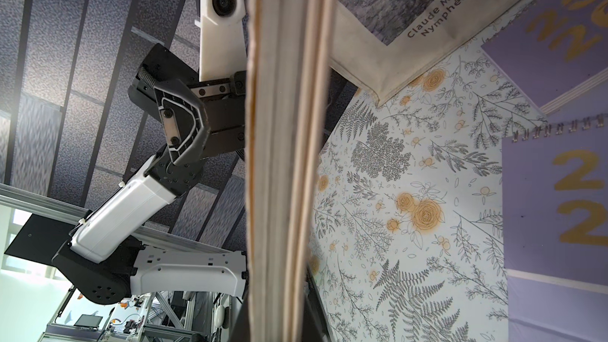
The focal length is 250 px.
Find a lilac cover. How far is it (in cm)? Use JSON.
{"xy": [534, 226], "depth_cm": 24.5}
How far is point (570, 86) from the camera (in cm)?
25.7
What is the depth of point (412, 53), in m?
0.44
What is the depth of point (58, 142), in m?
0.64
